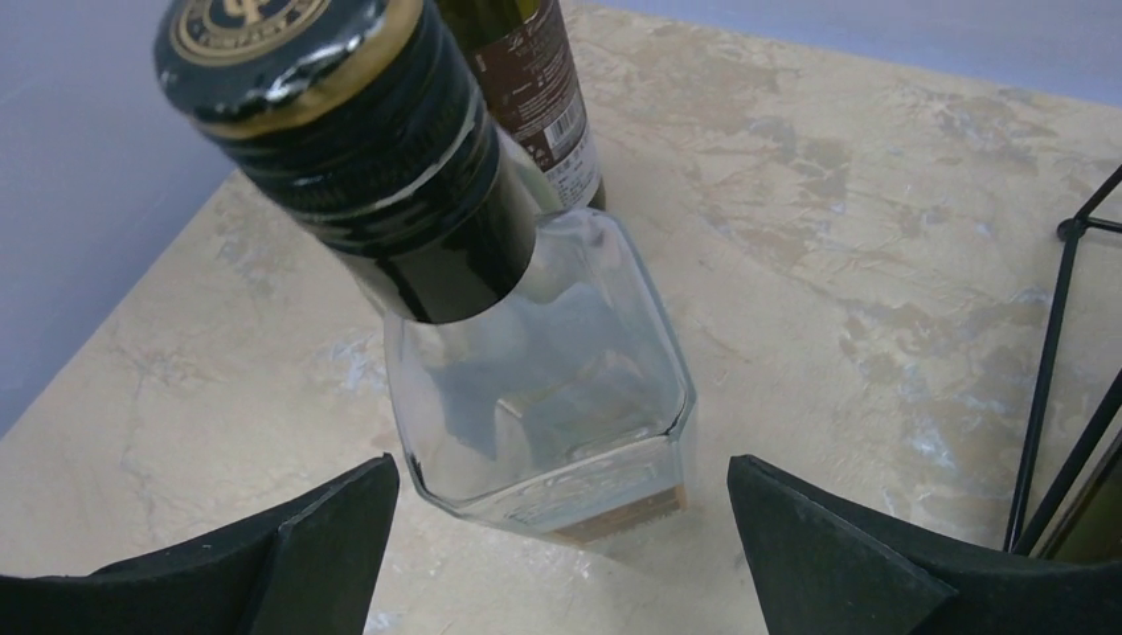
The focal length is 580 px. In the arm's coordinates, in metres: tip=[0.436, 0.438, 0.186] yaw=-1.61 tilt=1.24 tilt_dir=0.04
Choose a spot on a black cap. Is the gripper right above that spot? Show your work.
Black cap: at (324, 86)
Spot straight below the gripper: (562, 465)
Gap right in the picture ≈ 0.004 m
Gap up in the picture ≈ 0.006 m
Picture right, in the arm's axes = (cos(yaw), sin(yaw)) = (cos(-1.61), sin(-1.61)) = (-0.039, -0.999)
Picture up, in the arm's axes = (-sin(yaw), cos(yaw)) = (0.999, -0.039)
Move = gap right × picture right + gap up × picture up = 0.004 × (-0.039, -0.999) + 0.006 × (0.999, -0.039) = (0.006, -0.004) m
New position = tip + move = (0.436, 0.438) + (0.006, -0.004) = (0.442, 0.434) m
Length of the move = √(0.006² + (-0.004)²) = 0.007 m
Lined up (within 0.02 m)? 0.007 < 0.02, so yes
